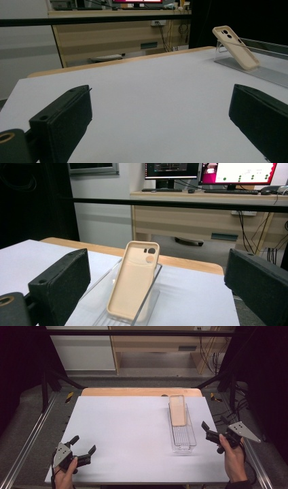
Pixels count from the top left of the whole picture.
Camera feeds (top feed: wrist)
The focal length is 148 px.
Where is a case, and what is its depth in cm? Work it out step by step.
Location: (236, 47)
Edge pixels: (217, 26), (253, 68)
Size in the image = √((253 - 217)² + (68 - 26)²) = 55 px
Real size ≈ 17.4 cm
Depth = focal length · real size / size in the image = 148 · 17.4 / 55 = 46.8 cm
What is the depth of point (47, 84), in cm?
35.3
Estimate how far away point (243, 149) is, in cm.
19.2
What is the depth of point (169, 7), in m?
1.721
